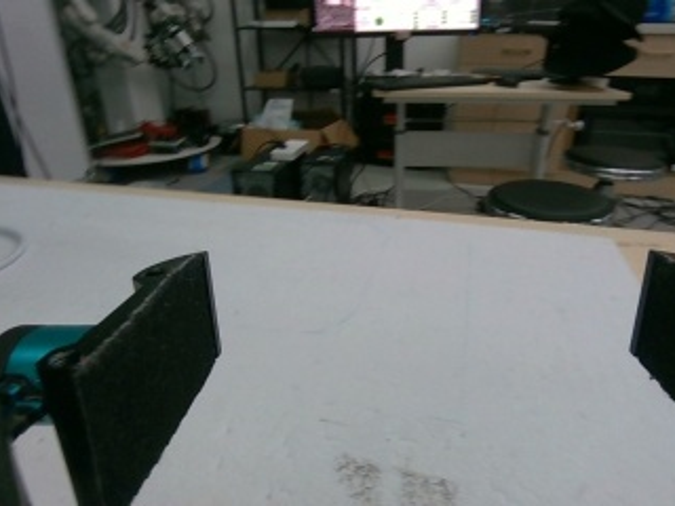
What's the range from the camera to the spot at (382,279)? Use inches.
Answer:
That's 13.3 in.
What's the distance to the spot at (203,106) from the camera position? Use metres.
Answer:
Roughly 3.402 m.
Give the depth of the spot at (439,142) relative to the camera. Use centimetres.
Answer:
About 184.5 cm.
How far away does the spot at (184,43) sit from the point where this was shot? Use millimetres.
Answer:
It's 2813 mm away.
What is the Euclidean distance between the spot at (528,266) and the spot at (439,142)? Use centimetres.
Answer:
Somewhere around 159.4 cm.
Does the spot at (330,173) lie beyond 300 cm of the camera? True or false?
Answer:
False.
